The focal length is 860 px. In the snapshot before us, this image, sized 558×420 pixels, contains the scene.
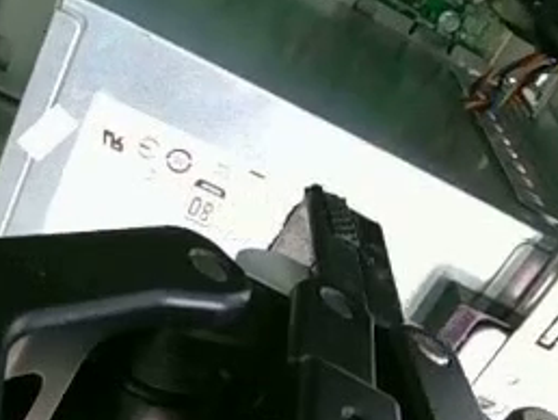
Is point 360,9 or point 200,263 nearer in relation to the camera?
point 200,263

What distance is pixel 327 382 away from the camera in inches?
3.87

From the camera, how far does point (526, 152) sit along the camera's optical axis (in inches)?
11.15

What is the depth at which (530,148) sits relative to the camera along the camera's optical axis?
0.948 ft

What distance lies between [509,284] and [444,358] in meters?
0.11

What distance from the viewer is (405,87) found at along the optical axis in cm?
28.2

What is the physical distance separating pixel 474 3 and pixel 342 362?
0.26 metres

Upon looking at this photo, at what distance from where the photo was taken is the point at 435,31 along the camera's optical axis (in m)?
0.34

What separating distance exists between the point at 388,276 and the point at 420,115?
0.12 metres

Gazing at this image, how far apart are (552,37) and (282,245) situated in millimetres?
141

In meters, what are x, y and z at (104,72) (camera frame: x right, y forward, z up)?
(-0.042, 0.209, 0.032)

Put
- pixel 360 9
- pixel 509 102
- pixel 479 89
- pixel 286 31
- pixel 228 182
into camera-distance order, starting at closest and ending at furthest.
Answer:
pixel 228 182
pixel 286 31
pixel 479 89
pixel 509 102
pixel 360 9

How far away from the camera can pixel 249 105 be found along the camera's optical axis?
0.694 ft

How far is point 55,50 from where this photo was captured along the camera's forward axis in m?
0.21

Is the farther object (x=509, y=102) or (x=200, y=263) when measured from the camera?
(x=509, y=102)

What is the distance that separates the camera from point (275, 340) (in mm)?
117

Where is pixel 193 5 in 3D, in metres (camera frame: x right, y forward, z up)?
(-0.024, 0.243, 0.056)

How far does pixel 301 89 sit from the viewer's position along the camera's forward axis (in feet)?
0.74

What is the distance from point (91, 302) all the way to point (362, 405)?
1.32 inches

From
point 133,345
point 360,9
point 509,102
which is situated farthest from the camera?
point 360,9

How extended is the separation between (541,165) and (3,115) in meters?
0.21

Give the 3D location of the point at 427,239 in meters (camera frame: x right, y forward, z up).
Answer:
(0.039, 0.226, -0.008)

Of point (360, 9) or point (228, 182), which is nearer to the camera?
point (228, 182)
